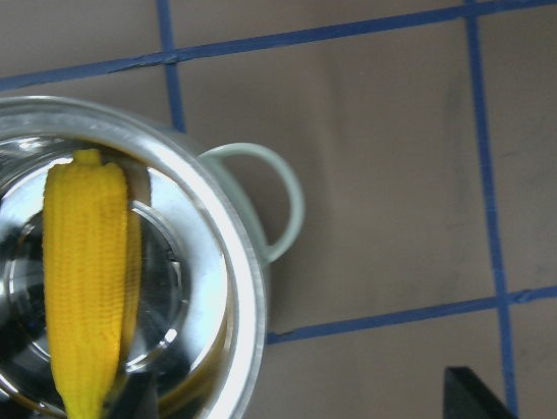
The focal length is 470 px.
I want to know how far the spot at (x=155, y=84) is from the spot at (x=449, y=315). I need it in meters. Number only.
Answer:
0.306
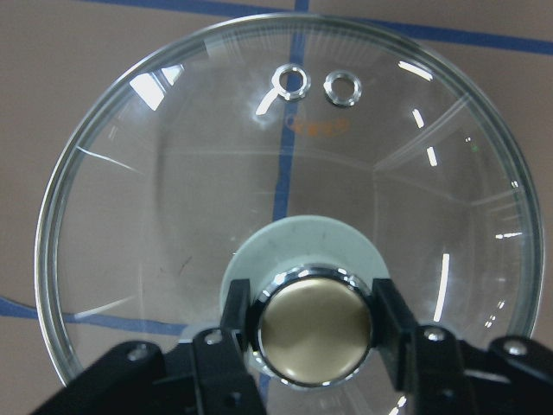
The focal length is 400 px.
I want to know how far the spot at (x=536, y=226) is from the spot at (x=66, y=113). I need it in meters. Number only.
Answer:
0.323
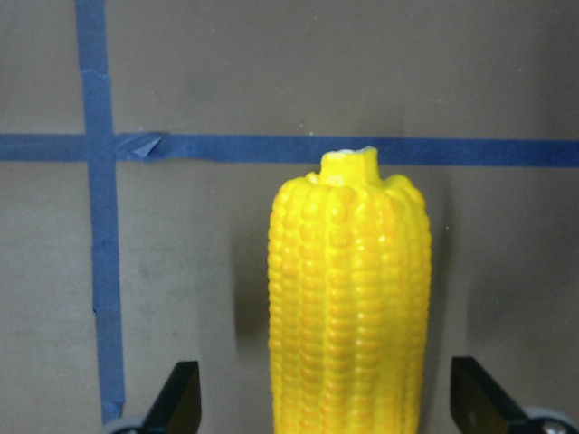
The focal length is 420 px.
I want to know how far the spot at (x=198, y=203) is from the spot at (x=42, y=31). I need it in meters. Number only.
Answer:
0.080
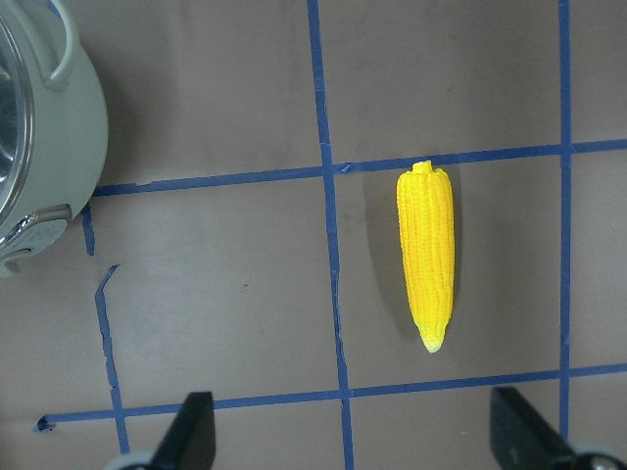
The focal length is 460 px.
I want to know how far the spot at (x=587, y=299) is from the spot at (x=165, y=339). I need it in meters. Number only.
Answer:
0.445
